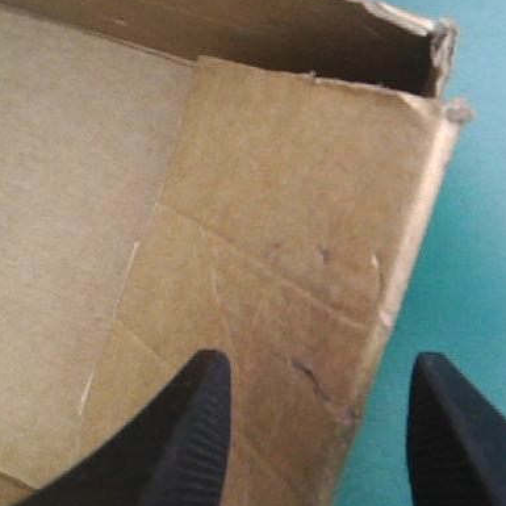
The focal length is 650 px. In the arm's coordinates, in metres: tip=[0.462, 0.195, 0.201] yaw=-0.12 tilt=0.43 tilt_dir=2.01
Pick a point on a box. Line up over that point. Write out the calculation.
Box: pixel (168, 151)
Spot straight below the gripper: (387, 320)
Offset right in the image ≈ -0.080 m
Offset up in the image ≈ 0.058 m
Image right, in the arm's axes = (cos(yaw), sin(yaw)) = (cos(-0.12), sin(-0.12)) = (0.993, -0.120)
Image up, in the arm's axes = (-sin(yaw), cos(yaw)) = (0.120, 0.993)
Move = offset right · image right + offset up · image up = -0.080 · (0.993, -0.120) + 0.058 · (0.120, 0.993) = (-0.072, 0.067) m
New position = tip + move = (0.462, 0.195) + (-0.072, 0.067) = (0.390, 0.262) m
Distance to move = √((-0.072)² + 0.067²) = 0.098 m
Lined up before moving (within 0.02 m)? 0.098 ≥ 0.02, so no
